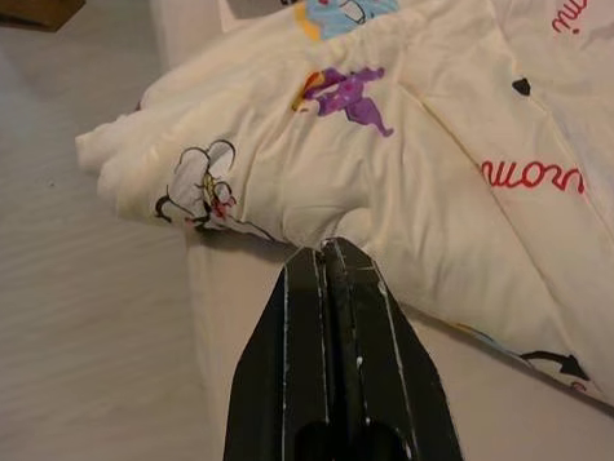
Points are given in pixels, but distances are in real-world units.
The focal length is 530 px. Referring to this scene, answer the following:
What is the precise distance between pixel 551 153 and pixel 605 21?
0.28 m

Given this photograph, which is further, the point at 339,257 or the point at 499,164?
the point at 499,164

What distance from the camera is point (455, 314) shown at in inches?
16.63

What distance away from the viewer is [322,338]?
7.9 cm

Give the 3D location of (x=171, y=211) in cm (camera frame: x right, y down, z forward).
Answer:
(-13.5, -1.9, 52.4)

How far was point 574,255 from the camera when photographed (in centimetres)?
37.9

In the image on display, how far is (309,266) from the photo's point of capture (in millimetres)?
96

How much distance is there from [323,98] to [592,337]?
28.7 cm

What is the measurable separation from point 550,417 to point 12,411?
89.2 centimetres

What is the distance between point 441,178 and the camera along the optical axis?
1.431ft

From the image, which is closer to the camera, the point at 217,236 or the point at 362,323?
the point at 362,323

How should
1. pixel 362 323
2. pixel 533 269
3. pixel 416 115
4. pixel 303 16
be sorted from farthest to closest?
pixel 303 16 → pixel 416 115 → pixel 533 269 → pixel 362 323

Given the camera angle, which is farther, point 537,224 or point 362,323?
point 537,224

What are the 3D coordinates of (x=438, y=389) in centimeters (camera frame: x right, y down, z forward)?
(1.8, 2.2, 7.4)

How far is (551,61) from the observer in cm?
56.5

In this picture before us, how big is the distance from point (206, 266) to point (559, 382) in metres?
0.34

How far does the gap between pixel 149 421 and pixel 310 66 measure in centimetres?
66.0

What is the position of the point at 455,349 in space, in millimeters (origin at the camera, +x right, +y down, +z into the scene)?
(125, 100, 457)

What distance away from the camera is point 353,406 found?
0.07 meters

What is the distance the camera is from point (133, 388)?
917mm

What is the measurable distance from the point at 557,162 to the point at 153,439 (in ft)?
2.46

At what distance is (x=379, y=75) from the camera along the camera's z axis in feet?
1.71

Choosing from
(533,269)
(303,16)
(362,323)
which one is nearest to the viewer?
(362,323)
